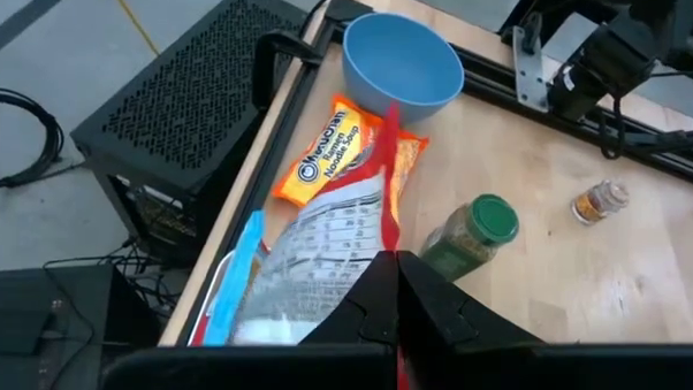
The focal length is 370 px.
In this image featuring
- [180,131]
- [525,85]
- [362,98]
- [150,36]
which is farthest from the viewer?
[150,36]

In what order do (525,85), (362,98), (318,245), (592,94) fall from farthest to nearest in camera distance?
1. (525,85)
2. (592,94)
3. (362,98)
4. (318,245)

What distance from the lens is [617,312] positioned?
414 mm

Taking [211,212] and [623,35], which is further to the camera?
[211,212]

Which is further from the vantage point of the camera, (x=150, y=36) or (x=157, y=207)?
(x=150, y=36)

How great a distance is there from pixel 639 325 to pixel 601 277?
2.46 inches

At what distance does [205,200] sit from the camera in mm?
682

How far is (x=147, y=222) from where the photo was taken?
0.857 m

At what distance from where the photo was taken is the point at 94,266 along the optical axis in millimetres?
621

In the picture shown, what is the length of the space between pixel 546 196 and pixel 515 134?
0.101 m

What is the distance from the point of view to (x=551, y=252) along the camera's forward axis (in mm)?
432

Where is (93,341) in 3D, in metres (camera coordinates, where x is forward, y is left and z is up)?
(0.567, 0.382, -0.221)

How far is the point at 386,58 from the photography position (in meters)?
0.468

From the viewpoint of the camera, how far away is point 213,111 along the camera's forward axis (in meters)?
0.730

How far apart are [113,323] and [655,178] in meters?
0.885

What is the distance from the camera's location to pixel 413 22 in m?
0.458

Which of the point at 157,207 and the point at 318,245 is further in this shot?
the point at 157,207

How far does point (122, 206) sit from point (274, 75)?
0.545 meters

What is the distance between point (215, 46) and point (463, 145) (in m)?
0.606

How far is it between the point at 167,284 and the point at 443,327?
1.085 meters

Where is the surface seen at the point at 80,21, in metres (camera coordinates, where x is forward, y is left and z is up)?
(1.456, 1.027, 0.670)

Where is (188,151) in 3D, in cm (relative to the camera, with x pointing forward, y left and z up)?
(67.5, 28.4, 7.8)

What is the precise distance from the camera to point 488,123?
1.694ft
